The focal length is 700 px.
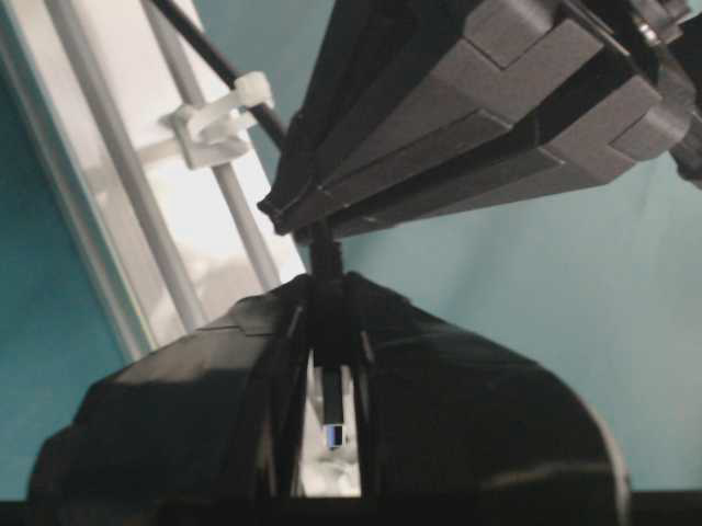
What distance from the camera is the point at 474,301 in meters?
0.31

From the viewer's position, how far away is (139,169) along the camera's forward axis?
20.0 cm

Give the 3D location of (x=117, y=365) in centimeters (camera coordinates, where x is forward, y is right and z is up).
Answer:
(21.5, -6.7, -3.2)

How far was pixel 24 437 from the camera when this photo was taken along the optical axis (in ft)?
0.64

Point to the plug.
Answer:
(331,421)

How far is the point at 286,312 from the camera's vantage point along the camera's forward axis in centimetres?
11.5

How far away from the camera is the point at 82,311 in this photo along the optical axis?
212mm

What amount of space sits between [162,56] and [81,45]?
2.4 cm

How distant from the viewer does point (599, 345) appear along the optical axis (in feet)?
1.17

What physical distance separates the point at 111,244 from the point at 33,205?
0.03 meters

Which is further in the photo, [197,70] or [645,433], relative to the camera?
[645,433]

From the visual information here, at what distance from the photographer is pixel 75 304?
21.1 centimetres

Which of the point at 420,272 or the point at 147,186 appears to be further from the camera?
the point at 420,272

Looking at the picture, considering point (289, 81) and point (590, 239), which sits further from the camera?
point (590, 239)

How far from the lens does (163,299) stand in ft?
0.66

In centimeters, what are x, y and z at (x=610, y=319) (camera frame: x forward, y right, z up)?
(36.5, 14.3, -3.0)

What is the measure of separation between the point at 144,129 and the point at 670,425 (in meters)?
0.32
